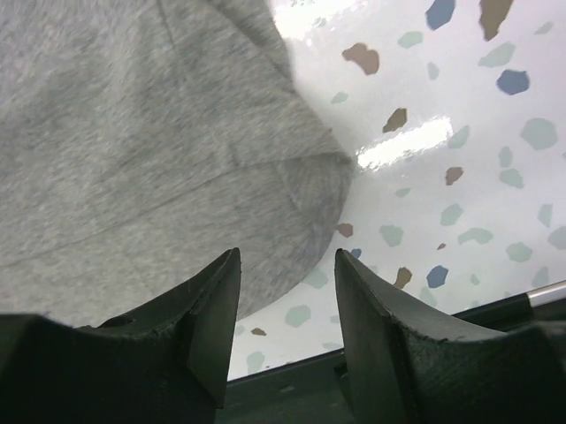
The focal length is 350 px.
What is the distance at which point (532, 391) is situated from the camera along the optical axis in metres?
0.035

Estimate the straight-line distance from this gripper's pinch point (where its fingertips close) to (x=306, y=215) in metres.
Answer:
0.060

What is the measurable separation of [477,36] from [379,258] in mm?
127

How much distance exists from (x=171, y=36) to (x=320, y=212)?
0.122m

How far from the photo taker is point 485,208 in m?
0.197

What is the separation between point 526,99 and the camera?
0.175 m

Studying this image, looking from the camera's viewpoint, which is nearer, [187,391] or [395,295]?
[187,391]

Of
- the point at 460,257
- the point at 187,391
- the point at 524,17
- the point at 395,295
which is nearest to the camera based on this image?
the point at 187,391

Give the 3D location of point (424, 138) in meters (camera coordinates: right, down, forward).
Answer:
(0.072, -0.042, 0.186)

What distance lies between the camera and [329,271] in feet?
0.712

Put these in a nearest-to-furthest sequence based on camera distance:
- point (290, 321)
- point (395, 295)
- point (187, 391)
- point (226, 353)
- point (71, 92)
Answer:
point (187, 391) → point (395, 295) → point (226, 353) → point (71, 92) → point (290, 321)

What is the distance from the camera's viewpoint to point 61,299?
0.776 feet

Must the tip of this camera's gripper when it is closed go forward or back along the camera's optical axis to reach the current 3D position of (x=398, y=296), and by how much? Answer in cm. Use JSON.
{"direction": "back", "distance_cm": 5.5}

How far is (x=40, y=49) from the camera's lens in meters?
0.179

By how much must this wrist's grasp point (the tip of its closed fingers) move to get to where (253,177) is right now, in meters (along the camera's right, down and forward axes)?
(-0.019, -0.041, 0.050)

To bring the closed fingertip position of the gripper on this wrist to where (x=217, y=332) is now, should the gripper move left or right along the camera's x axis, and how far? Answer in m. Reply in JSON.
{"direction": "left", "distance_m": 0.020}

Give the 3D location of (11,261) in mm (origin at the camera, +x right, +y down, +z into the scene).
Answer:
(-183, 29, 226)

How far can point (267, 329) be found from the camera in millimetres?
236

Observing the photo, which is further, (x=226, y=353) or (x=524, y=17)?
(x=524, y=17)

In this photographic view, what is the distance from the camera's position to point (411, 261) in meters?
0.211

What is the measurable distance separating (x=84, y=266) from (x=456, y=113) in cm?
24.2

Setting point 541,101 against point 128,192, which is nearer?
point 541,101

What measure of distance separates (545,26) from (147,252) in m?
0.247

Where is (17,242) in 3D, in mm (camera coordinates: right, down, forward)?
(-175, 16, 220)

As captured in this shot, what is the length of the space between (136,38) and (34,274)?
16.8cm

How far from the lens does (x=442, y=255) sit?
20.8 cm

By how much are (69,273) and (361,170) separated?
0.199 meters
